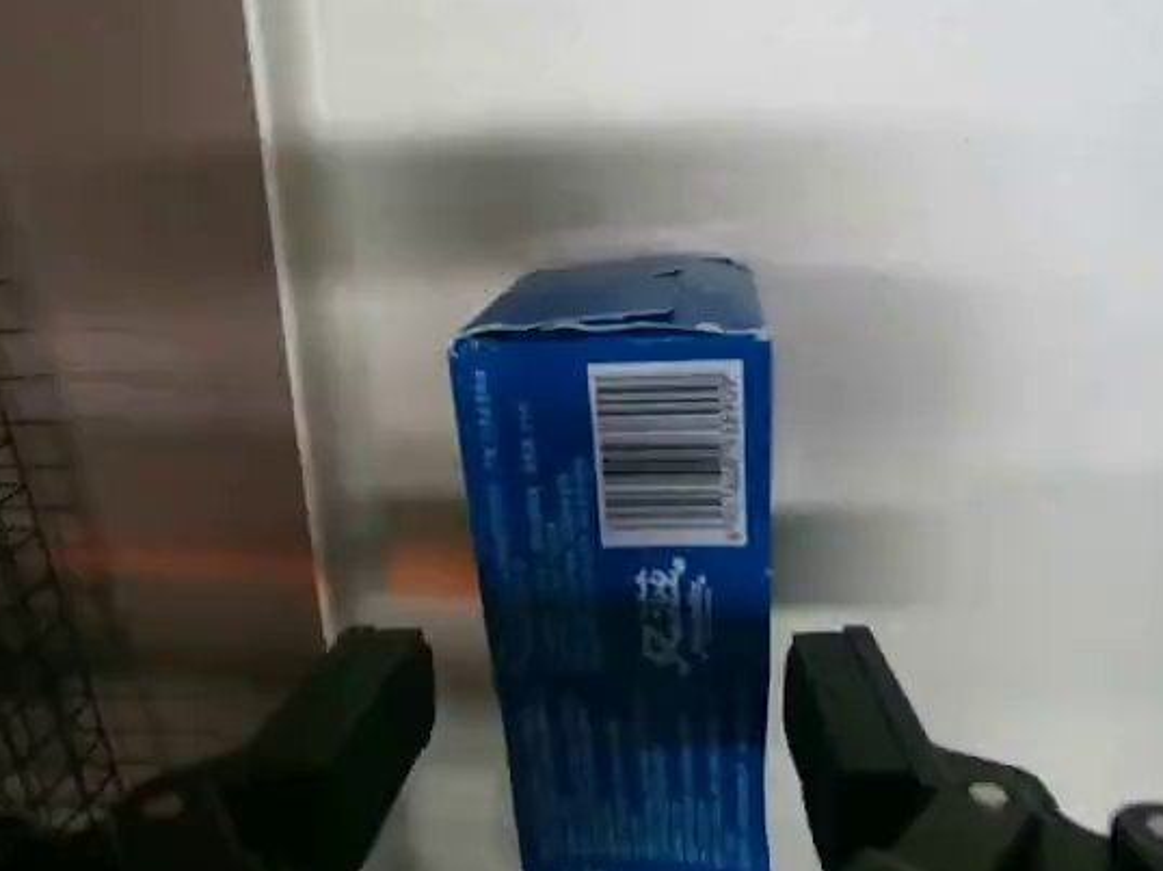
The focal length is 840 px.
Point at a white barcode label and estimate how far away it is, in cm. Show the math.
Pixel: (669, 457)
Edge pixels: (595, 457), (744, 452)
Apparent size = sqrt((744 - 595)^2 + (457 - 452)^2) = 149 px
Real size ≈ 2.5 cm
Distance = focal length * real size / apparent size = 840 * 2.5 / 149 = 14.1 cm
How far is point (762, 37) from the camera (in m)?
0.176
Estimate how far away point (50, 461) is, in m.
0.227
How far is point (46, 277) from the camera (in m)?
0.209
